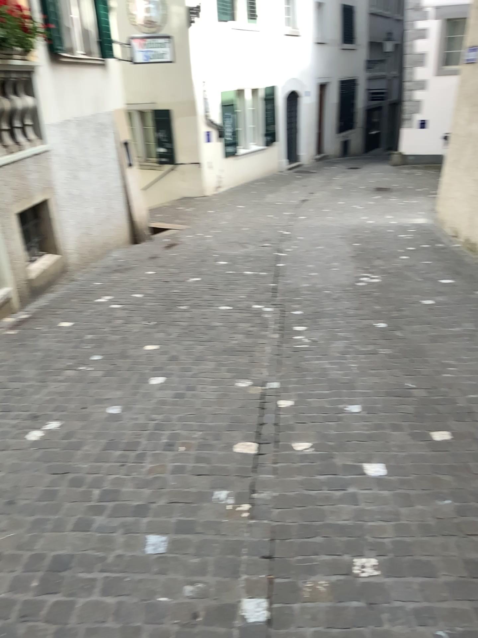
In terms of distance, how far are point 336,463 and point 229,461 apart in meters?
0.54

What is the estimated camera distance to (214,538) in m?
2.16

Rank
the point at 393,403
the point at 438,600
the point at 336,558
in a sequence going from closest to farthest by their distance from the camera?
1. the point at 438,600
2. the point at 336,558
3. the point at 393,403

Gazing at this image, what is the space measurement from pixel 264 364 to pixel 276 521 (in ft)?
5.71

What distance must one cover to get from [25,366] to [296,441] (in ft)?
7.15

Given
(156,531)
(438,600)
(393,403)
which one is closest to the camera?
(438,600)

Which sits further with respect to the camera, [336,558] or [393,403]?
[393,403]

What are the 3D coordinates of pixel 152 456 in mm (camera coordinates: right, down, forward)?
(-448, 749, 2752)

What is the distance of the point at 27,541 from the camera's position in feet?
7.06

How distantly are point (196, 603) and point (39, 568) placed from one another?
630 mm

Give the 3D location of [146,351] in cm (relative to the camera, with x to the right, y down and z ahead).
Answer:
(-72, 31, 418)

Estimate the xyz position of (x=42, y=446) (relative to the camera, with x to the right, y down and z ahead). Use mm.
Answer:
(-1053, 721, 2844)

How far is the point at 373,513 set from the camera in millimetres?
2254

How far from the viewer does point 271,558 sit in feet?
6.70

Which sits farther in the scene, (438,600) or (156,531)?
(156,531)

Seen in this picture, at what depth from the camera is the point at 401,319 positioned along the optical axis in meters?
4.68

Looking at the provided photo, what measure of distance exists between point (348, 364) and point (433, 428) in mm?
991

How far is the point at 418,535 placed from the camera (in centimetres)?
211

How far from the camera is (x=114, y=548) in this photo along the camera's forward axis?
210 centimetres

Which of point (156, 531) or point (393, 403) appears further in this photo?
point (393, 403)

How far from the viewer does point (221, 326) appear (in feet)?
15.5

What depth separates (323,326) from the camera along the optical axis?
4.62m

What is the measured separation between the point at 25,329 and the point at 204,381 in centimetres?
204
